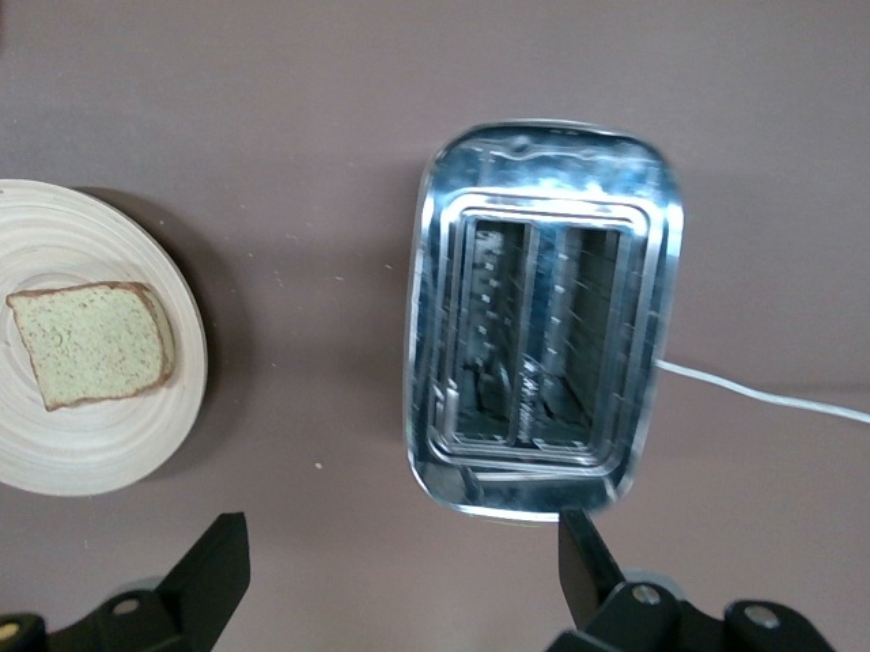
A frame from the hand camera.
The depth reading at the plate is 53.1 cm.
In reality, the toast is 14.7 cm wide.
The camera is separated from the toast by 50.8 cm.
